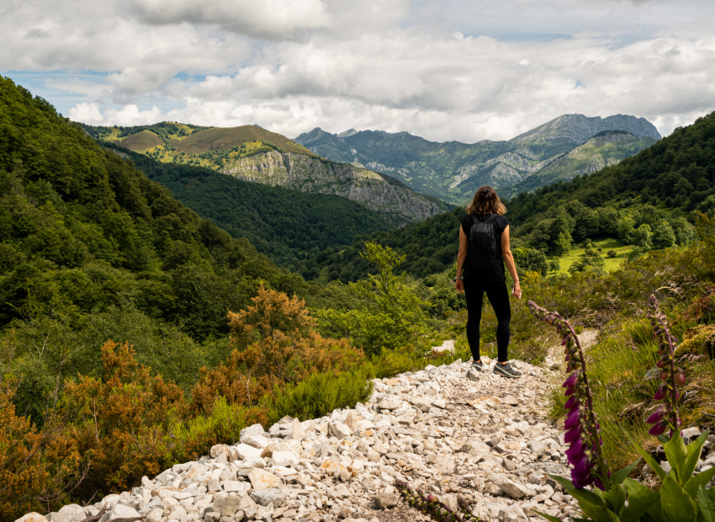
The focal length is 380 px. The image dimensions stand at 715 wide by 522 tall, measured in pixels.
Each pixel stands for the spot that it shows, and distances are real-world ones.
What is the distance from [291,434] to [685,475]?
3.47 m

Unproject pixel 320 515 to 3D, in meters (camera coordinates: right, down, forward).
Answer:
(-0.27, 1.84, 2.74)

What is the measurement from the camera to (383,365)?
6.54 m

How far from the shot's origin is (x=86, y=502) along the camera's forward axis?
3670 millimetres

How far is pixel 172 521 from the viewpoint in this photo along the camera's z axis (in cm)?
269

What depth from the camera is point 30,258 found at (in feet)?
122

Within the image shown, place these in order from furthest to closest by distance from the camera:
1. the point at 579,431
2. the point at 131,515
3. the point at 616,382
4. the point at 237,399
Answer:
the point at 237,399
the point at 616,382
the point at 131,515
the point at 579,431

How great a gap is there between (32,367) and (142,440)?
1416cm

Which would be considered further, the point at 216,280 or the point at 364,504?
the point at 216,280

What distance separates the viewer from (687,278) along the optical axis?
6078 mm

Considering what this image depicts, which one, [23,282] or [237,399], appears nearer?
[237,399]

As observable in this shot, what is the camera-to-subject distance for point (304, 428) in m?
4.25

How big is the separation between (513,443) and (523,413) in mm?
896

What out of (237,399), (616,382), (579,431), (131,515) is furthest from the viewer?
(237,399)

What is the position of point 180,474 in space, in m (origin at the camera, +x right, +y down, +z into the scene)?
(-1.60, 1.93, 3.43)

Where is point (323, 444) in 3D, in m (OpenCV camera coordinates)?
(-0.34, 1.84, 3.80)

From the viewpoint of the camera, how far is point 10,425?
146 inches

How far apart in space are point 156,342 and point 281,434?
96.0 feet

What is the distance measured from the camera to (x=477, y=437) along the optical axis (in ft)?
13.3

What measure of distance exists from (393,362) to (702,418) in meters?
4.32

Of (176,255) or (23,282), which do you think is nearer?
(23,282)

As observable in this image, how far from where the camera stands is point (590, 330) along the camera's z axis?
7.78 m

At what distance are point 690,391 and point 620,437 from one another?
2.32ft
